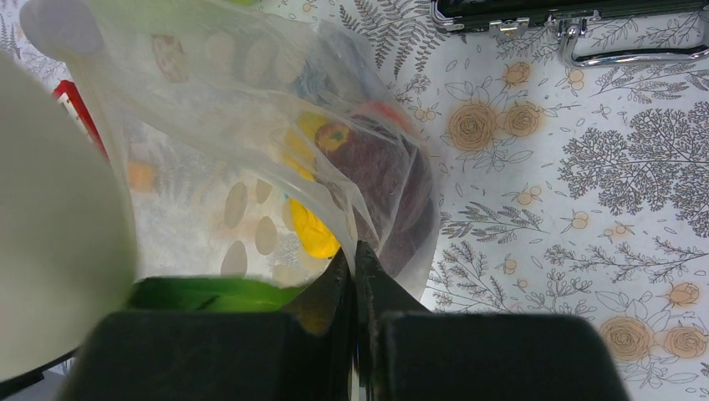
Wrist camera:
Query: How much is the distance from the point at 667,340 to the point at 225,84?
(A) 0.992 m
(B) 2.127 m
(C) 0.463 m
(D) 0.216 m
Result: (C)
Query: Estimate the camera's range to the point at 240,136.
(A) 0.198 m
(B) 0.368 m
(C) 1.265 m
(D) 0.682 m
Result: (B)
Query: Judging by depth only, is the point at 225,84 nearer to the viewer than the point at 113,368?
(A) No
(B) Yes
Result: (A)
